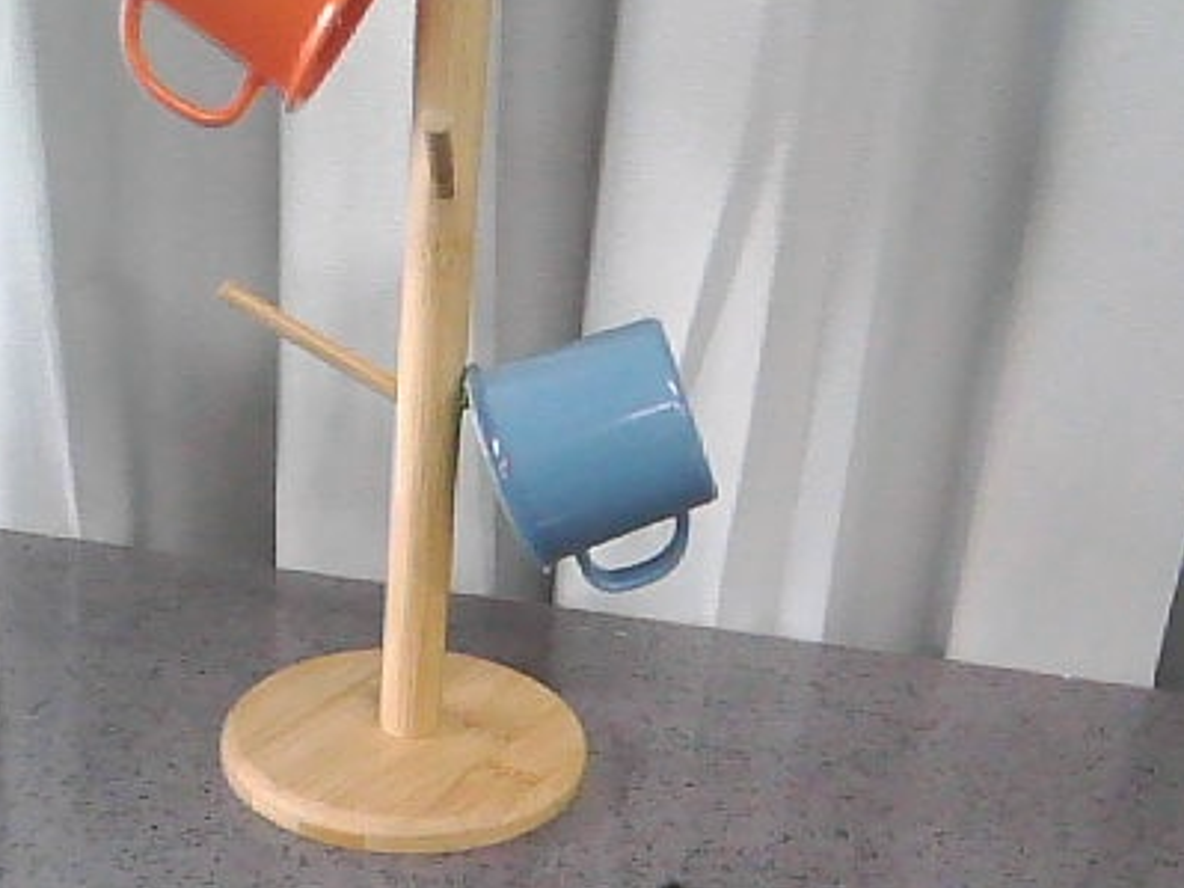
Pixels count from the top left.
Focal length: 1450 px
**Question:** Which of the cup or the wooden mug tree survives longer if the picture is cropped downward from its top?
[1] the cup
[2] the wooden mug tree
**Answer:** [2] the wooden mug tree

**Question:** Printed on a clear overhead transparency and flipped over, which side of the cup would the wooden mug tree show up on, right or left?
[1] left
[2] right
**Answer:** [2] right

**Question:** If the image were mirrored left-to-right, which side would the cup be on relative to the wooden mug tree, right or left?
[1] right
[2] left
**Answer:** [2] left

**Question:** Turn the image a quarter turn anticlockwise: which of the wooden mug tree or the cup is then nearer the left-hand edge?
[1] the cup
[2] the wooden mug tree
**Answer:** [1] the cup

